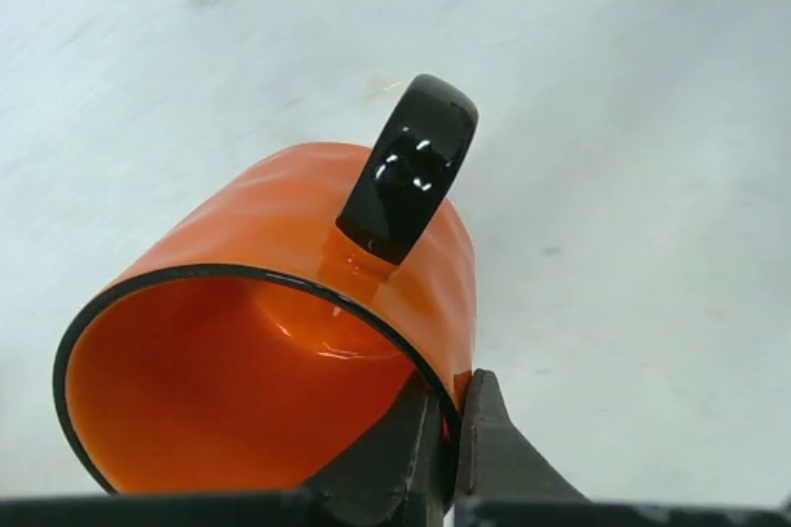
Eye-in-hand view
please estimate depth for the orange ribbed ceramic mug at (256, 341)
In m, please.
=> Around 0.177 metres.
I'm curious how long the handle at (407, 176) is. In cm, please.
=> I'd say 3.3 centimetres.
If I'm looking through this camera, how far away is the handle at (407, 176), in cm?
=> Roughly 10.6 centimetres.
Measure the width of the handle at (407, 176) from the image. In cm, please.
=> Probably around 1.5 centimetres.
